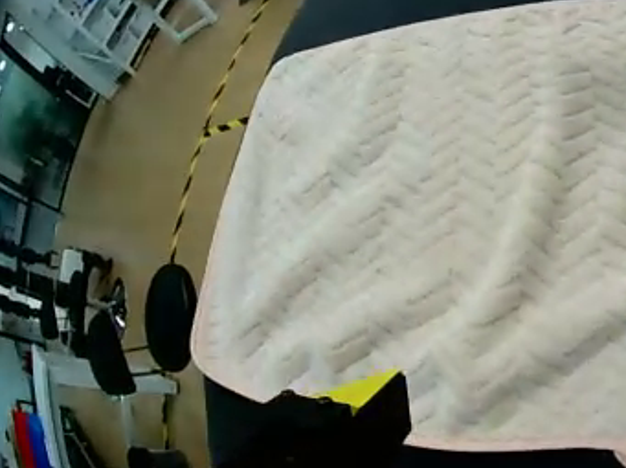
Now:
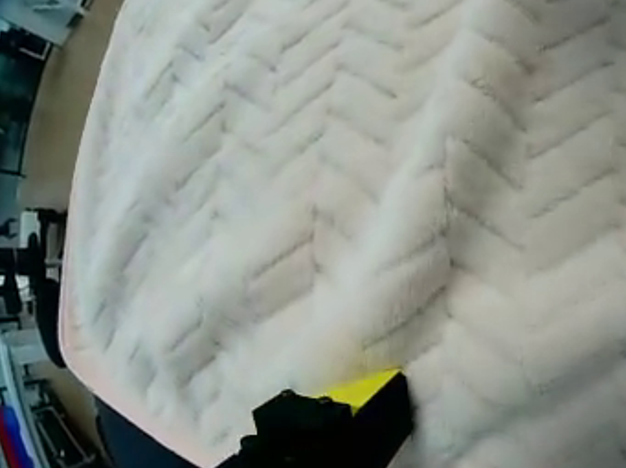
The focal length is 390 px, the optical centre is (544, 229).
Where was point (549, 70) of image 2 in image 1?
[567, 202]
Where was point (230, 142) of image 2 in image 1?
[389, 231]
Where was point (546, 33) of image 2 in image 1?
[564, 182]
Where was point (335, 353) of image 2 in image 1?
[451, 346]
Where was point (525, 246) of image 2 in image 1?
[557, 286]
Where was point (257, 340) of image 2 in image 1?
[407, 339]
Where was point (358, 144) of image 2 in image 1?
[473, 238]
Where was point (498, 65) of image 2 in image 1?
[542, 200]
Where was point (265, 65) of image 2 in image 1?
[411, 190]
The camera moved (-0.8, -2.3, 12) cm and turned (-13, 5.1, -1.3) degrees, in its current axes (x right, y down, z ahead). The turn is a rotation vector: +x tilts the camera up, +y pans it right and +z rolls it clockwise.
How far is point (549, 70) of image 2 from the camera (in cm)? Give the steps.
Same point in image 1: (567, 202)
Lens distortion: too large to triangulate
Estimated depth ~ 10.8 cm
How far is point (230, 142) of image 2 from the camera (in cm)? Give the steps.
Same point in image 1: (389, 231)
Lens distortion: too large to triangulate
Estimated depth ~ 10.5 cm
